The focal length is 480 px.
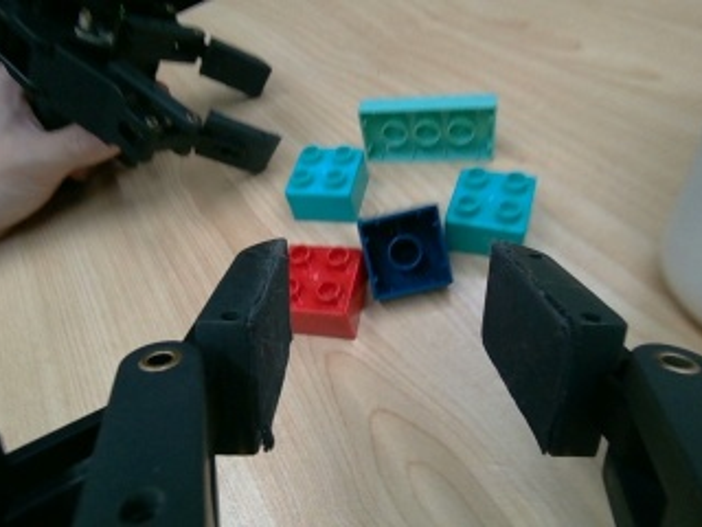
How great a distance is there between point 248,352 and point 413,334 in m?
0.118

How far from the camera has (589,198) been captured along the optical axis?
0.209m

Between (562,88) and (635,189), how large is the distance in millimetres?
81

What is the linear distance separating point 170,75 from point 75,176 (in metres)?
0.121

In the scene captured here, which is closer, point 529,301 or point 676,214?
point 529,301

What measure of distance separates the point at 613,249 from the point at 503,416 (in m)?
0.085

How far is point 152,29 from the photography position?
0.837ft

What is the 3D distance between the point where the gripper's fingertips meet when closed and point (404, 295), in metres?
0.085

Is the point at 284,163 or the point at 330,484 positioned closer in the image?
the point at 330,484

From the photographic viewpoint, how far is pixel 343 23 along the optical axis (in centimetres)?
35.2

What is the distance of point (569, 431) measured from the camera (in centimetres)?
7.7

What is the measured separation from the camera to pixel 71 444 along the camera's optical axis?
0.064m

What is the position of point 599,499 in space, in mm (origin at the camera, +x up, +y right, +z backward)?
(-69, 73, -139)

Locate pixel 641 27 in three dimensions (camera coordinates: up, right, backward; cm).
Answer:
(14.0, 17.2, -28.0)

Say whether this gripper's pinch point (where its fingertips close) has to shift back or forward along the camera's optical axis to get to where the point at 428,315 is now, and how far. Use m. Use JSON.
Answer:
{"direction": "forward", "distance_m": 0.076}

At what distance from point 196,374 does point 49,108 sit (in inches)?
9.34

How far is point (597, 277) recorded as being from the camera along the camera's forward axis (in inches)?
7.26

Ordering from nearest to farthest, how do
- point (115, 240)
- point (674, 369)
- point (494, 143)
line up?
1. point (674, 369)
2. point (494, 143)
3. point (115, 240)

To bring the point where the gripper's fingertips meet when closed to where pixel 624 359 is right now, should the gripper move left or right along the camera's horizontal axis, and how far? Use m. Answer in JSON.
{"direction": "right", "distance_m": 0.033}

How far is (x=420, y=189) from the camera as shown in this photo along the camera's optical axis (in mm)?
231

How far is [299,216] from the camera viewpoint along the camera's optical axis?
23.1 centimetres

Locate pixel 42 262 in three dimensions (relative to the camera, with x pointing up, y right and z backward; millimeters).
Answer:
(1, -164, -252)

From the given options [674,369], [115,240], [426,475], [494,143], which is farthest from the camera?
[115,240]

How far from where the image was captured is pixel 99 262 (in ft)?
0.799

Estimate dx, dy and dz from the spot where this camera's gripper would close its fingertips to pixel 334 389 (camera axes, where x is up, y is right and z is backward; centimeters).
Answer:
(-4.0, -1.5, -6.4)

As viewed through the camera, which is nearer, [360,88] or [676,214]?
[676,214]

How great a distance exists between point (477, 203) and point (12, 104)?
0.233 m
